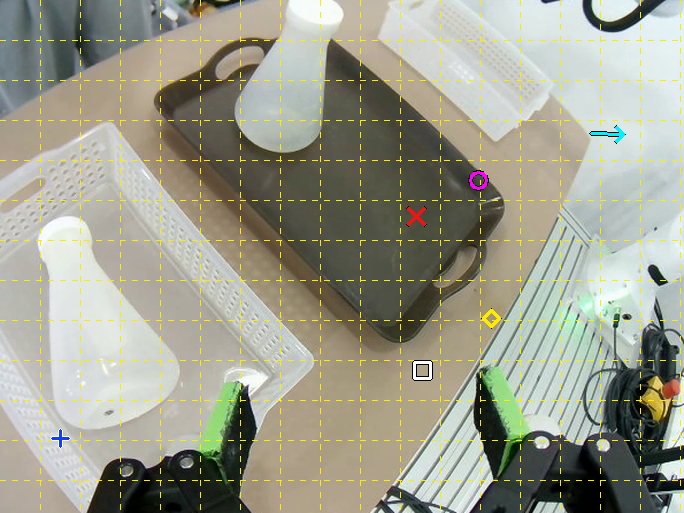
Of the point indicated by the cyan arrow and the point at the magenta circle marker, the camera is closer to the point at the magenta circle marker.
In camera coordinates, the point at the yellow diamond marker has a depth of 48.3 cm.
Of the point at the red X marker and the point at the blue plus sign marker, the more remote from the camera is the point at the red X marker.
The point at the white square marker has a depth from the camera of 42.2 cm.
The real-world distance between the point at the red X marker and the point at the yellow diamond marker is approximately 15.4 cm.
